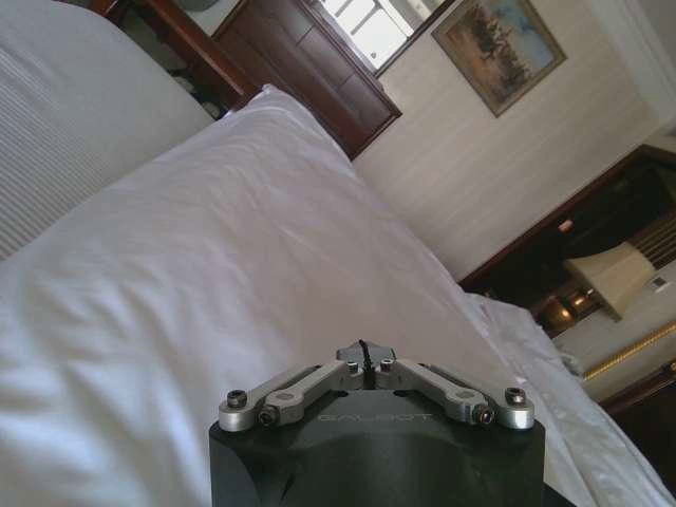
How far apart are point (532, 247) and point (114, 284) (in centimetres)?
364.4

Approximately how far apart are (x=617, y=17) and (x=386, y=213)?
285.2 centimetres

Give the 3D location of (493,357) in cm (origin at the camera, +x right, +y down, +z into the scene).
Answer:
(38.3, 24.3, 104.7)

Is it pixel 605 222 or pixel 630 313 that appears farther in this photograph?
pixel 605 222

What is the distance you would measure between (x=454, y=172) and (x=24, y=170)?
10.330ft

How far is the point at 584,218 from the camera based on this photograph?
3.334m

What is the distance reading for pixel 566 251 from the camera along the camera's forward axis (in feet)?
11.119

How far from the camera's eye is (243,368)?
32.3cm

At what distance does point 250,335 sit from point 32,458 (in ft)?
0.599

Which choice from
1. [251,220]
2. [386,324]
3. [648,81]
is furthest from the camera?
[648,81]

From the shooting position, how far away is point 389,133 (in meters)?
3.196

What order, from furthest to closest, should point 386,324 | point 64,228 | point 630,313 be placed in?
point 630,313 → point 386,324 → point 64,228

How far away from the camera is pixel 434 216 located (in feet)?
11.447

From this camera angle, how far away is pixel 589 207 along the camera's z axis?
3.305m

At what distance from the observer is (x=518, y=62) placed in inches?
116.87

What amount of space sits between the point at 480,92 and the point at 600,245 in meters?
1.495

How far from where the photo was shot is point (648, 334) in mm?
2193

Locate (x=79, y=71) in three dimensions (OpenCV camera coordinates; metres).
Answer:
(-0.498, -0.361, 0.784)

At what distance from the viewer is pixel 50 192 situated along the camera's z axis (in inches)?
20.97

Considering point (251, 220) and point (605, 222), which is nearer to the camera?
point (251, 220)

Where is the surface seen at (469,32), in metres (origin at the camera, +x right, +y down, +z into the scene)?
(0.890, -1.592, 2.879)

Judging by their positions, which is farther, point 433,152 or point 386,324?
point 433,152

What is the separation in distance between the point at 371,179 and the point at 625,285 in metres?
1.886
